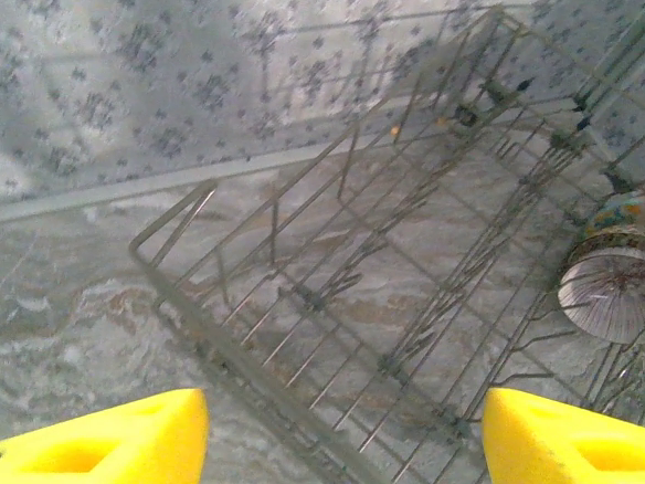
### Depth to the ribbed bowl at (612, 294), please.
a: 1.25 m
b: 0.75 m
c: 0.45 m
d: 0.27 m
c: 0.45 m

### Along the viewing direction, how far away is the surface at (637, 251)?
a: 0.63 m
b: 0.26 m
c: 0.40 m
c: 0.40 m

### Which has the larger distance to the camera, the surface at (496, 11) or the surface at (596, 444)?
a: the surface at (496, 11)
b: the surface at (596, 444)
a: the surface at (496, 11)

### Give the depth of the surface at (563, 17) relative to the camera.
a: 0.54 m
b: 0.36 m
a: 0.54 m

